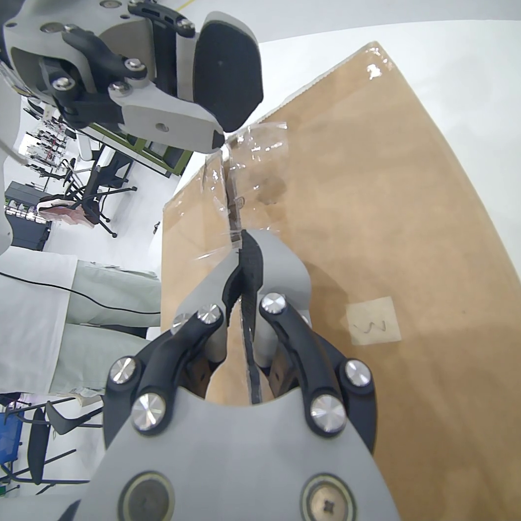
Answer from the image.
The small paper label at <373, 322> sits 10.0 cm from the camera.
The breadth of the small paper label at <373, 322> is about 2.0 cm.
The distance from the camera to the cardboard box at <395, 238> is 10.2 cm.
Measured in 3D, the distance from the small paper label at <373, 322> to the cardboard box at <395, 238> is 3.9 cm.
